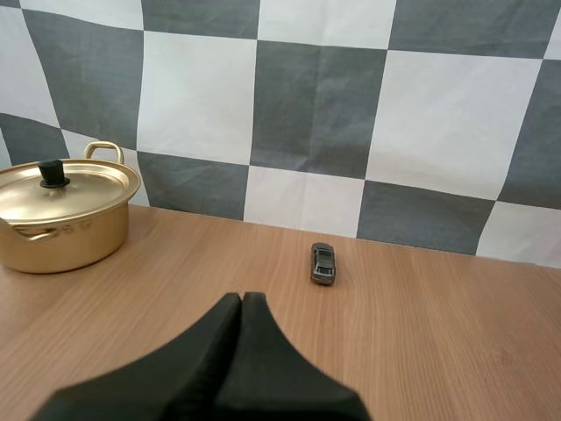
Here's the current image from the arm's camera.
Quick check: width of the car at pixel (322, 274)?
1.0 inches.
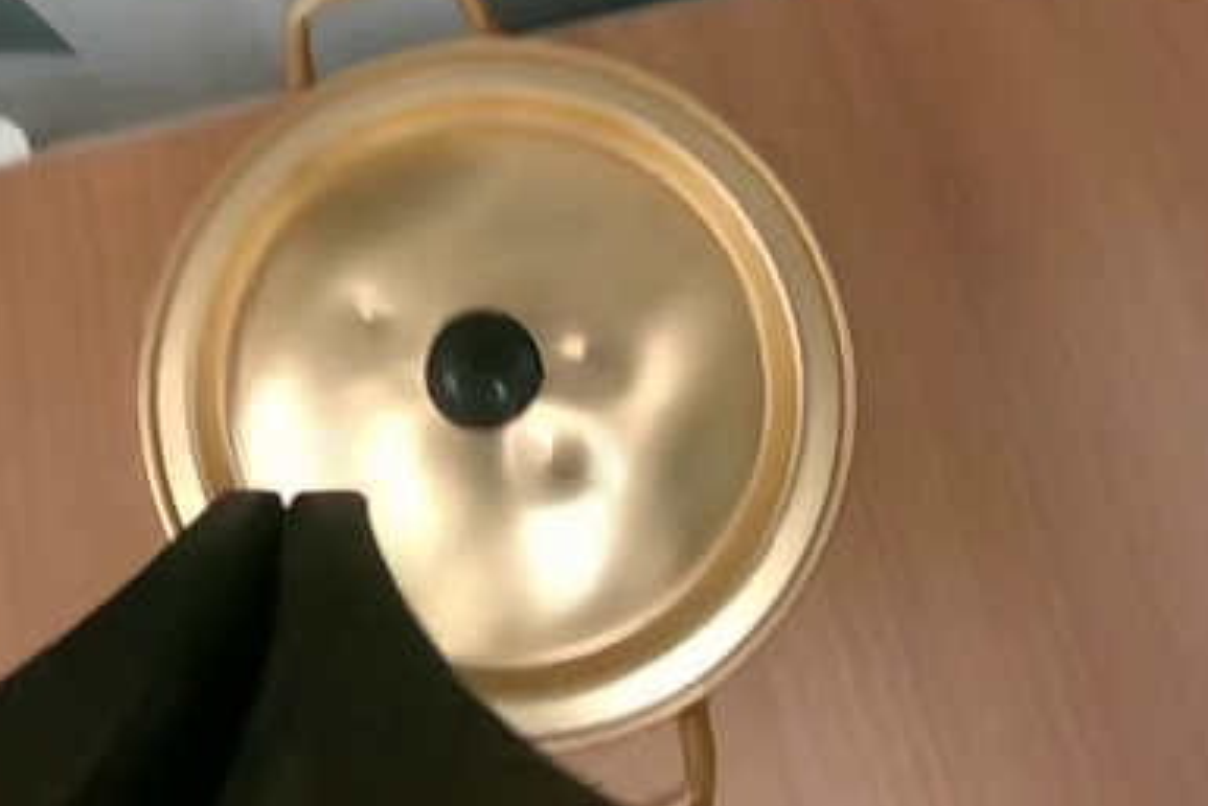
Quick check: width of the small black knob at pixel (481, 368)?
1.0 inches.
